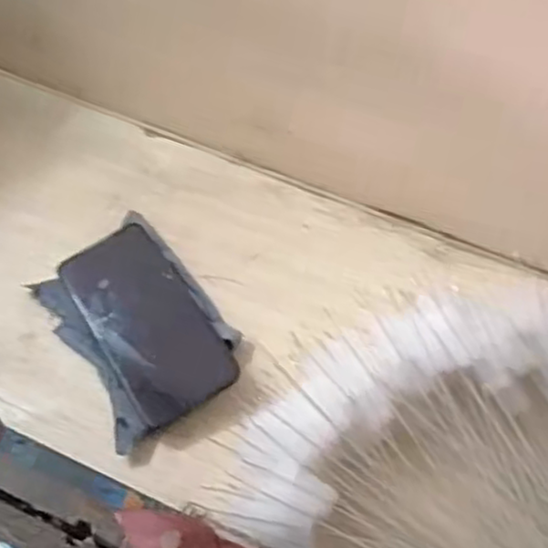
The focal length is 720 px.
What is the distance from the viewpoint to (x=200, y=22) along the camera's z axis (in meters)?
0.589

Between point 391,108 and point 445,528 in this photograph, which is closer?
point 445,528

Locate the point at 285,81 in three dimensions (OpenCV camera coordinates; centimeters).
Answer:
(1.0, -16.4, 60.0)

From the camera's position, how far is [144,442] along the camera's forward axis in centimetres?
51.1

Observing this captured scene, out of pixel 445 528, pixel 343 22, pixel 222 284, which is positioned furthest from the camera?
pixel 222 284

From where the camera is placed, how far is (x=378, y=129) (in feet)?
1.955

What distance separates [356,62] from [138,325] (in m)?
0.267

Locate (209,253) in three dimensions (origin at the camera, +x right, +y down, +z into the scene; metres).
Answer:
(-0.056, -0.019, 0.609)

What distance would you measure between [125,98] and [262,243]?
0.204 m

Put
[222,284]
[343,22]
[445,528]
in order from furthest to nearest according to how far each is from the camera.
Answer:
[222,284] > [343,22] > [445,528]

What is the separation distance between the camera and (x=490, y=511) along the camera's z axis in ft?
1.598

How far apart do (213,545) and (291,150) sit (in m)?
0.352

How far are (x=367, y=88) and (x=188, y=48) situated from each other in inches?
6.39

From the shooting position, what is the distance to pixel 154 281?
549 millimetres

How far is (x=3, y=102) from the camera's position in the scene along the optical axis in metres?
0.671

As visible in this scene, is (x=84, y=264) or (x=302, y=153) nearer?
(x=84, y=264)

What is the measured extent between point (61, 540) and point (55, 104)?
1.568 ft

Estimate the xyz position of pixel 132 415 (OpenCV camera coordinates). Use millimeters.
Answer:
(-100, 98, 509)

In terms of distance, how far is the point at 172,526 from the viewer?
0.412m

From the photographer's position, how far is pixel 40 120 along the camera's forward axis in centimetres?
67.1

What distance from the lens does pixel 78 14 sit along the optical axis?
0.637 metres

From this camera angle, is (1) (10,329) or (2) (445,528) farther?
(1) (10,329)

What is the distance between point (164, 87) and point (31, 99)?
135mm
